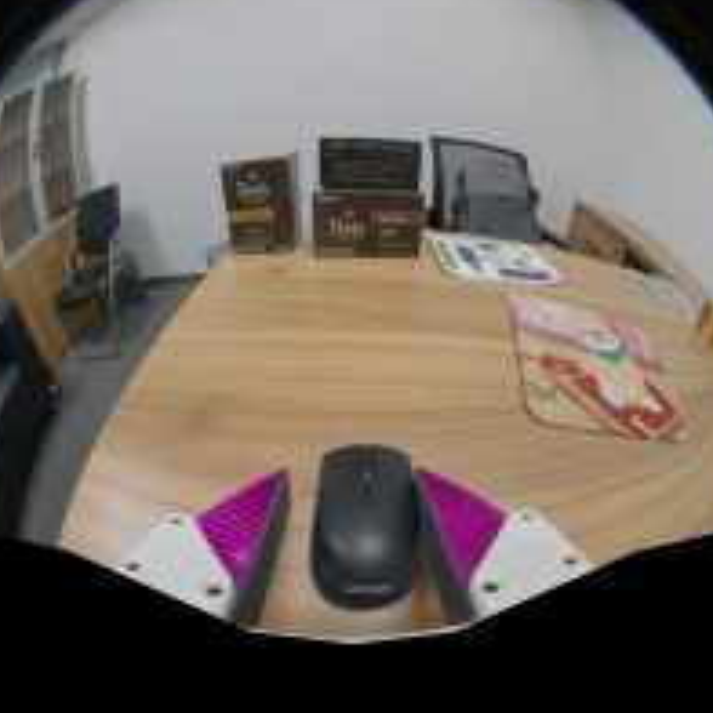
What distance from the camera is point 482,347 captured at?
0.30 meters

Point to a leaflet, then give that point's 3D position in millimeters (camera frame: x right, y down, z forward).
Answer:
(489, 260), at (204, -148, 444)

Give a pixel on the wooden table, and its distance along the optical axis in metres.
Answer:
(311, 369), 0.275 metres

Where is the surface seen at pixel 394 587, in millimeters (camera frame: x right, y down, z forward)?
(17, 102, 113)

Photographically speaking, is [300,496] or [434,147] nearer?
[300,496]

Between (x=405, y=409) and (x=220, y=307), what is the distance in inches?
9.48

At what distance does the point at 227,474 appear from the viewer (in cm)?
19.9

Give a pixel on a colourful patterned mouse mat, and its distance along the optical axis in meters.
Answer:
(594,361), 0.280 meters

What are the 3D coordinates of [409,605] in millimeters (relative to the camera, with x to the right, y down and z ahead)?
(31, 143, 138)

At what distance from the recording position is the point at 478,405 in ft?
0.81

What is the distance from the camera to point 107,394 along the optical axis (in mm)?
1137

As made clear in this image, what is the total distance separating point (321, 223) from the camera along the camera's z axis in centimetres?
39.2

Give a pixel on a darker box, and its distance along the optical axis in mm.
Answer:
[369,198], 373 mm

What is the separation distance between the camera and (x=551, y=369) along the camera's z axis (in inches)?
10.69

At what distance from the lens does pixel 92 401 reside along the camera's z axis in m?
1.09

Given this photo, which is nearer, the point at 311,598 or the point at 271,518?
the point at 271,518

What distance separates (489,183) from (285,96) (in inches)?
40.64

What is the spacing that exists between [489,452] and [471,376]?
7.8cm

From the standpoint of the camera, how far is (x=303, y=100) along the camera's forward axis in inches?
43.94

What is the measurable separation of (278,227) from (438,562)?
0.43m

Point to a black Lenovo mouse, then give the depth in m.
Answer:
(361, 540), 0.120 m

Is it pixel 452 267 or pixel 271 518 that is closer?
pixel 271 518
